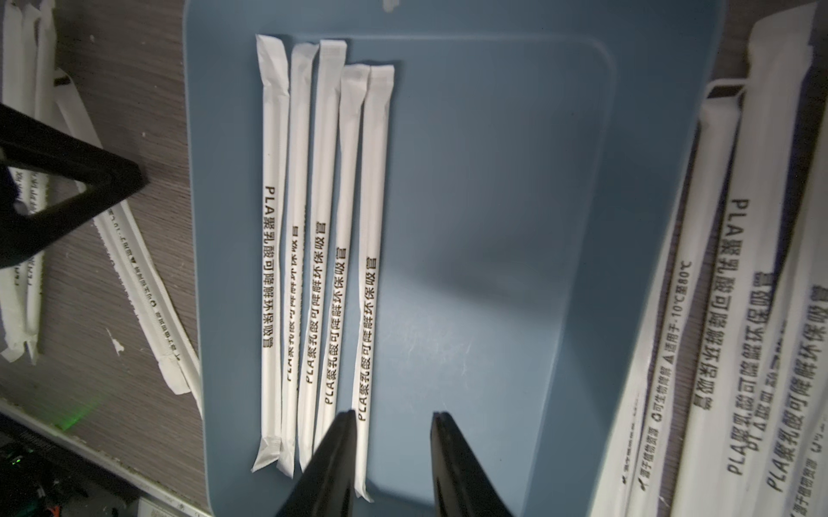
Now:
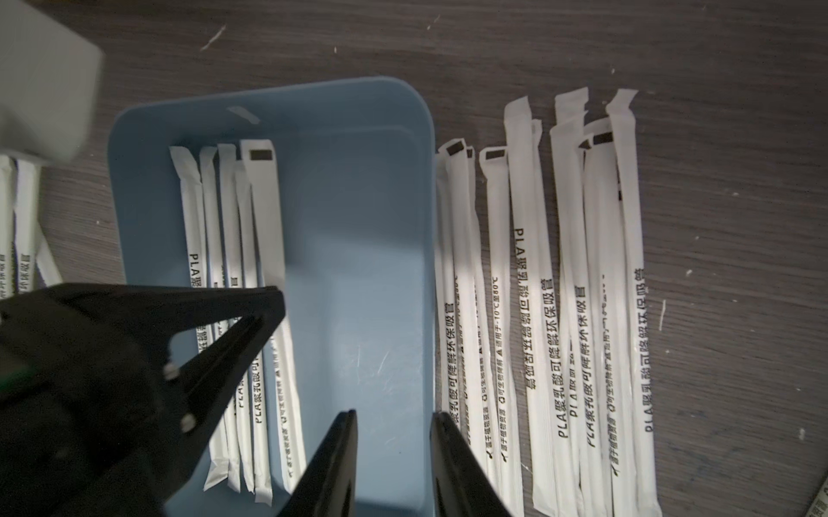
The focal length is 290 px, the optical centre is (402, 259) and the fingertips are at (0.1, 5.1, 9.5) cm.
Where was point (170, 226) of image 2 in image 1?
[247, 145]
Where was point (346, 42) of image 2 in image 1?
out of view
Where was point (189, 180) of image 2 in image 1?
[275, 87]
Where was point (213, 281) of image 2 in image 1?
[291, 225]
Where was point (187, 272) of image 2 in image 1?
[259, 209]
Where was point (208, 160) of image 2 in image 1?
[306, 62]
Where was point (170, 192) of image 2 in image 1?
[251, 99]
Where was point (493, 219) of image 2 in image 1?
[700, 182]
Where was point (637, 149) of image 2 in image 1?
out of view
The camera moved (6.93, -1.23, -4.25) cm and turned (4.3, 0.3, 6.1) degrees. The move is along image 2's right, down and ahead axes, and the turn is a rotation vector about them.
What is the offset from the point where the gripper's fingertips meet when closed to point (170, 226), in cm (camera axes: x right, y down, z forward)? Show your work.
Match in image 1: (247, 145)
Lens distortion: small
With the camera's turn undone = (247, 145) rotated by (-4.3, -0.3, -6.1) degrees = (239, 186)
Disparity in x = 239 - 170 = 69 px
Pixels from centre = 239 - 402 = -163 px
Depth = (focal length * move right - pixels from centre * move ahead) / disparity = (290 * 6.93 - (-163) * (-4.25)) / 69 = (2009.7 - 692.75) / 69 = 1316.95 / 69 = 19.1 cm
Right of the camera = (x - centre x) * depth / focal length = (170 - 402) * 19.1 / 290 = -15.3 cm
Down from the camera = (y - centre y) * depth / focal length = (226 - 259) * 19.1 / 290 = -2.2 cm
Offset = (right, down, depth) - fingertips = (-15.3, -2.2, 19.1) - (0.1, 5.1, 9.5) = (-15.4, -7.3, 9.6) cm
If I closed now, would that point be between the fingertips? no
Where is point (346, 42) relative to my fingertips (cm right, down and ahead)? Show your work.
Match in image 1: out of view, so can't triangulate
Estimated depth: about 17.1 cm
Right of the camera: about -3.3 cm
Down from the camera: about -12.0 cm
Offset = (right, down, depth) - fingertips = (-3.3, -12.0, 17.1) - (0.1, 5.1, 9.5) = (-3.4, -17.1, 7.6) cm
If I closed now, would that point be between the fingertips? no
